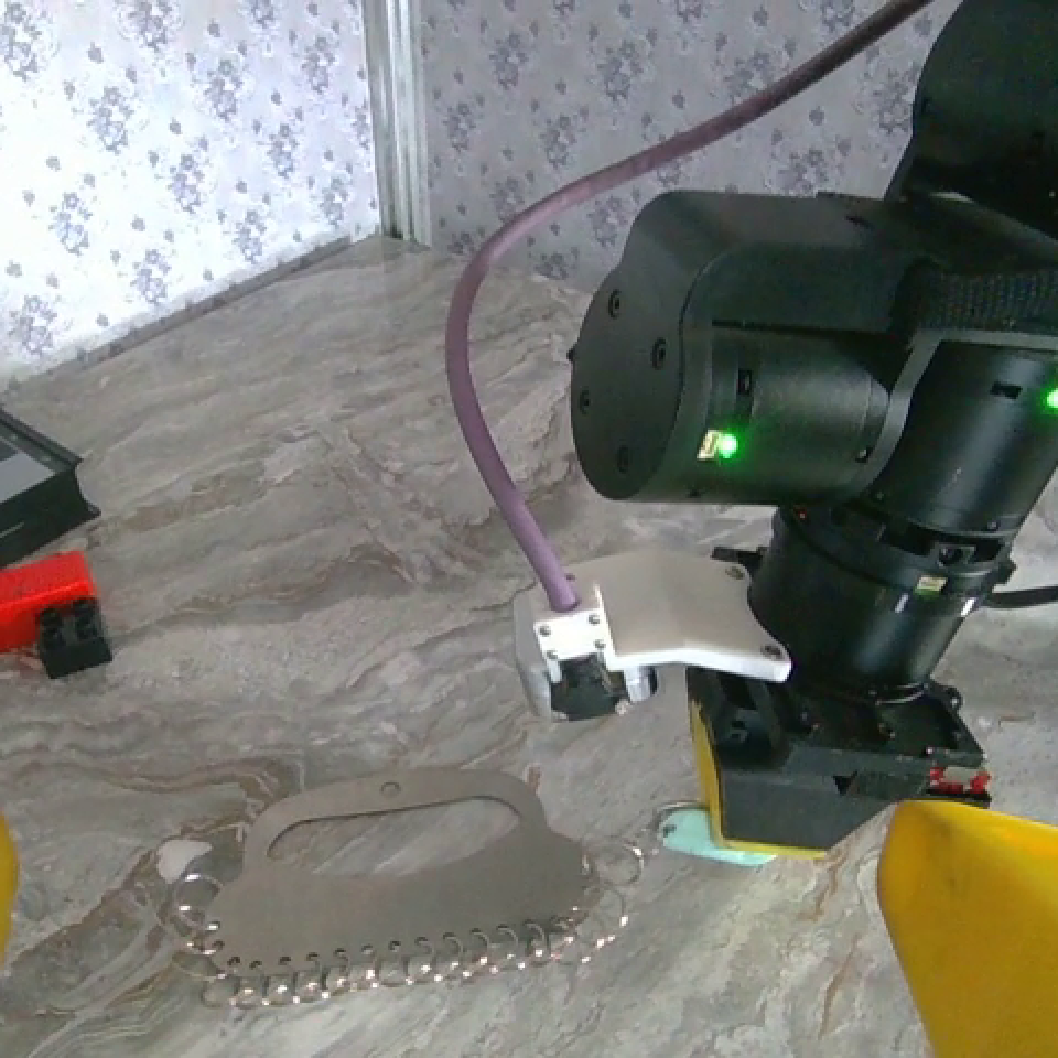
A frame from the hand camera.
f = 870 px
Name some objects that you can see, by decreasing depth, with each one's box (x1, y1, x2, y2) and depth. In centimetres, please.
small black block: [37, 597, 112, 679]; 43.1 cm
metal plate with rings: [207, 769, 589, 976]; 33.0 cm

